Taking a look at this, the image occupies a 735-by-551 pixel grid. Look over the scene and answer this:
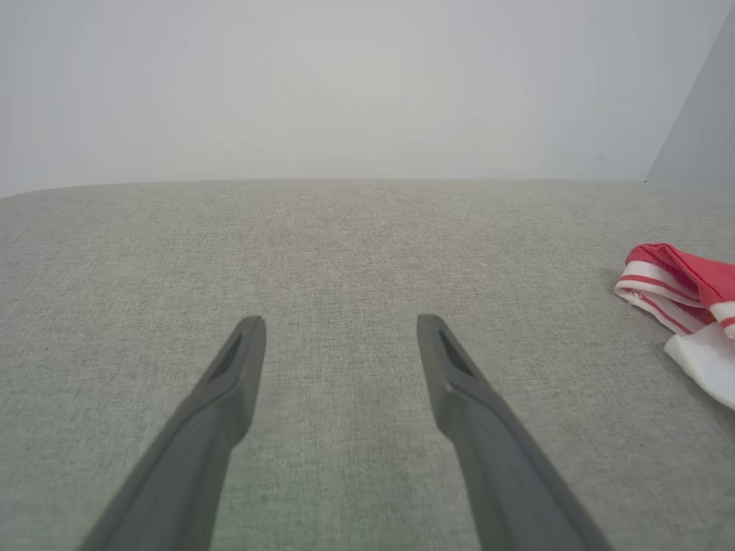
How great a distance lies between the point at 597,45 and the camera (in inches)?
20.51

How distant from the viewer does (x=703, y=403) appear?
0.578 feet

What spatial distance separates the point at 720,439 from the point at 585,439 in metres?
0.061

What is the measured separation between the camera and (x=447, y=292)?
0.726 feet

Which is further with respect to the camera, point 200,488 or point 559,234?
point 559,234

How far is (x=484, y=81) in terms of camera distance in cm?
52.2

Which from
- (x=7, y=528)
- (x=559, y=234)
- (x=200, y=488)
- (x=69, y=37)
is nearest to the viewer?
(x=200, y=488)

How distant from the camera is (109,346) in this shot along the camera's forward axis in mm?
185

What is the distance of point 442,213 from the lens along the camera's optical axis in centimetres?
29.9

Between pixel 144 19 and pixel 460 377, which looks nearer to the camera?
pixel 460 377

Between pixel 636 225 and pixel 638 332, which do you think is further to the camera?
pixel 636 225

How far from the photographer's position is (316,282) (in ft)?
0.741

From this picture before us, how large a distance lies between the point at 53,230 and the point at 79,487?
225 millimetres

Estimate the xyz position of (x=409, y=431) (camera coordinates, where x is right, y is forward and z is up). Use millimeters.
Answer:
(16, 157, -63)

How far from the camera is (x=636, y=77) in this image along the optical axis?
0.557m

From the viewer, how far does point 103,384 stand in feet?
0.551

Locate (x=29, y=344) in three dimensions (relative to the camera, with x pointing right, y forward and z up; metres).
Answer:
(-0.178, 0.185, -0.037)

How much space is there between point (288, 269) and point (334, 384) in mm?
89

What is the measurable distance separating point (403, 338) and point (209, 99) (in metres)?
0.439

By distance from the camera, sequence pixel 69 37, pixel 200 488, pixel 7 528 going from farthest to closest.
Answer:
1. pixel 69 37
2. pixel 7 528
3. pixel 200 488

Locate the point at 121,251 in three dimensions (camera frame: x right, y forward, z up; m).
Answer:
(-0.172, 0.251, 0.017)

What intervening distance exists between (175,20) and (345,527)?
0.522 meters
